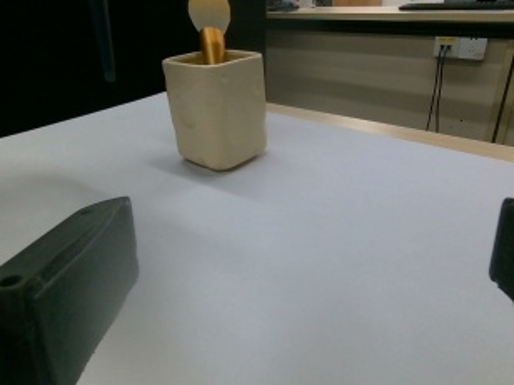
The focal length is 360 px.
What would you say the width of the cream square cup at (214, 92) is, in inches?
3.8
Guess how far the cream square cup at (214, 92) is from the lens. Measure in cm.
33.2
